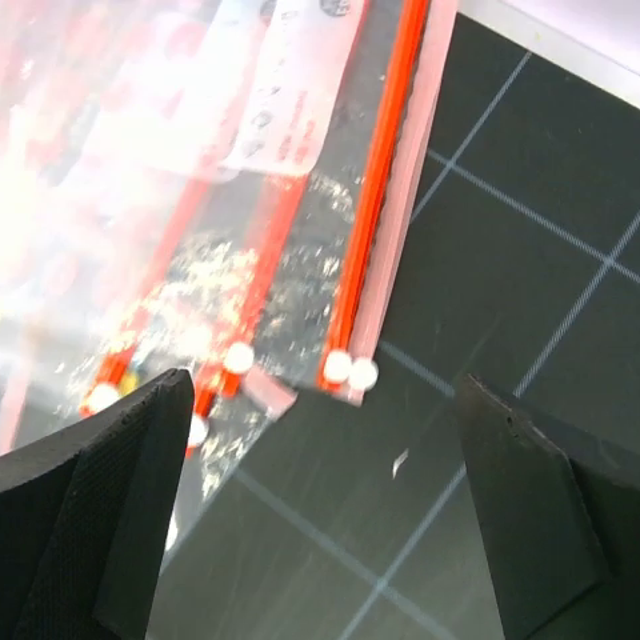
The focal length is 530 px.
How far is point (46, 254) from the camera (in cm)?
31.4
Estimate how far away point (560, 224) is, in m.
0.286
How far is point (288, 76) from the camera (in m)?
0.306
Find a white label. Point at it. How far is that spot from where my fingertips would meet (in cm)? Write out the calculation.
Where the fingertips would meet: pixel (324, 387), depth ≈ 14.9 cm
White label: pixel (310, 39), depth ≈ 30.8 cm
Ahead = object depth - fingertip depth = 30.8 - 14.9 = 15.9 cm
Right of the fingertips ≈ -1.2 cm
Down from the fingertips ≈ -18.6 cm
Distance = sqrt(ahead^2 + right^2 + down^2) = sqrt(15.9^2 + (-1.2)^2 + (-18.6)^2) = 24.5 cm
